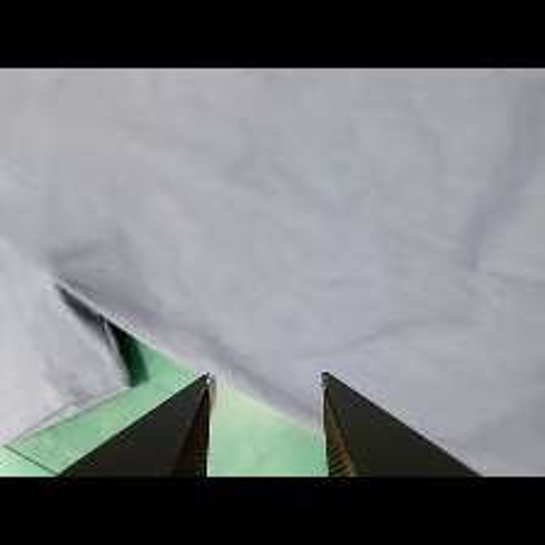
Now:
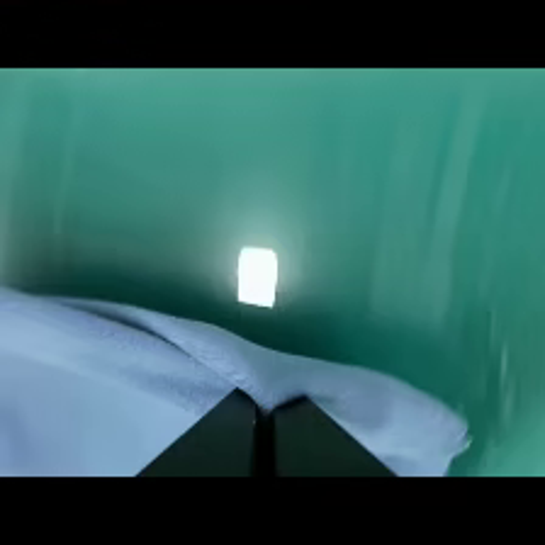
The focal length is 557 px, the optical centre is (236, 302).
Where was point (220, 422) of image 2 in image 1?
on the gripper
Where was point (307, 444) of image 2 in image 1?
on the gripper
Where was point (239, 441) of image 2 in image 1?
on the gripper
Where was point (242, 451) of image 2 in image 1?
on the gripper
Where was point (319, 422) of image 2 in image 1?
on the gripper
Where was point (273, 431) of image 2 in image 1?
on the gripper
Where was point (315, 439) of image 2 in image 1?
on the gripper
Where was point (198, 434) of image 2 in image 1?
on the gripper
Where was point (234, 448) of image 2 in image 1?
on the gripper
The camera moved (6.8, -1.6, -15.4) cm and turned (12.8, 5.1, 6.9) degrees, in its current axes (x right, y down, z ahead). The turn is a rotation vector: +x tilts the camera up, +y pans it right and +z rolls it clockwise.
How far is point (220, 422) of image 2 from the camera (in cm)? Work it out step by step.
Match in image 1: it moves with the camera, so can't triangulate
Depth ≈ 13.1 cm
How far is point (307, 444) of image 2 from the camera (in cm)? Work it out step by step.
Match in image 1: it moves with the camera, so can't triangulate
Depth ≈ 12.0 cm
